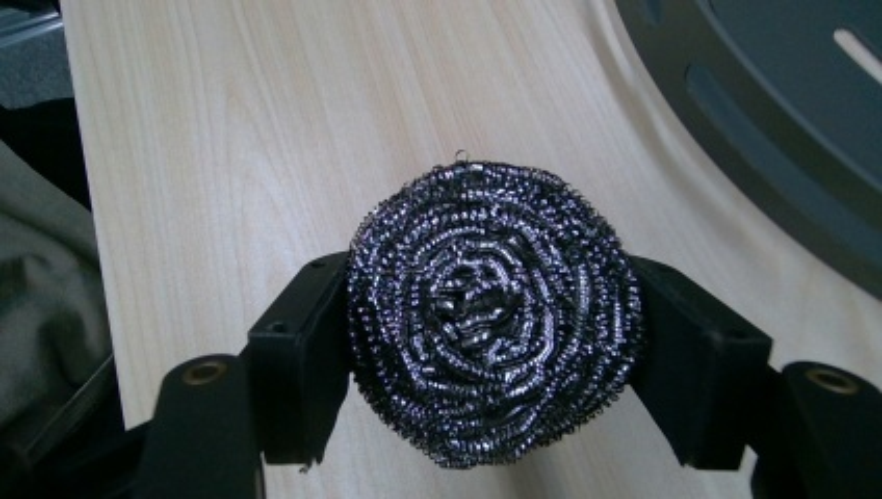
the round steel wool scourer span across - 4.9 cm
